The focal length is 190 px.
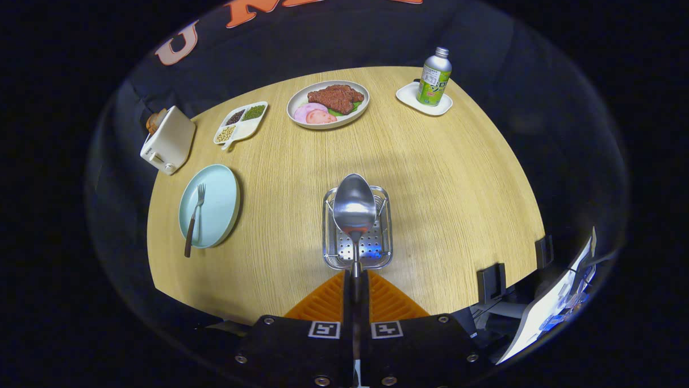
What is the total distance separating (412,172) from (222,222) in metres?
0.394

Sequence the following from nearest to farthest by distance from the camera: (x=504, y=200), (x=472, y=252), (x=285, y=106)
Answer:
(x=472, y=252)
(x=504, y=200)
(x=285, y=106)

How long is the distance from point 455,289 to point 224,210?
0.472 m

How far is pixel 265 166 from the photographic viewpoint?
37.0 centimetres

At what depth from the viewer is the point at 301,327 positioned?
60 mm

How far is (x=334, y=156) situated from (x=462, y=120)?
0.335 metres

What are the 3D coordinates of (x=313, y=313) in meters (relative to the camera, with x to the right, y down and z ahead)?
(-0.018, 0.073, 0.080)

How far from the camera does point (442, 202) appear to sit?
29.3cm

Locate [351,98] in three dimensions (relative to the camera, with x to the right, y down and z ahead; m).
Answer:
(0.013, -0.258, 0.384)

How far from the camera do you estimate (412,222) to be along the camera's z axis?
0.288 metres

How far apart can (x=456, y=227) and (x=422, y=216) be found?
66 mm

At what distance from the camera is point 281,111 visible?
44.7 cm

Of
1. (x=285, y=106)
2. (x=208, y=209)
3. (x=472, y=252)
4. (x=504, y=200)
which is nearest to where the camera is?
(x=472, y=252)

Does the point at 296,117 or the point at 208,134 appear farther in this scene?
the point at 208,134

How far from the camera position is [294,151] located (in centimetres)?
37.5

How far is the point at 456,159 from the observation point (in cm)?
32.2

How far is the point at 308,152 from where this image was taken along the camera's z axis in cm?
36.9

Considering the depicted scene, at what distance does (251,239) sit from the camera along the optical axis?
12.26 inches

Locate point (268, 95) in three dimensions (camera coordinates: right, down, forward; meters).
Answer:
(-0.258, -0.373, 0.503)

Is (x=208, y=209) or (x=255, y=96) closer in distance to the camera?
(x=208, y=209)

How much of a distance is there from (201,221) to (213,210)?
0.052m

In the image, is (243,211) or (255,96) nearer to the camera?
(243,211)

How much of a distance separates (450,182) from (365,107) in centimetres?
25.2
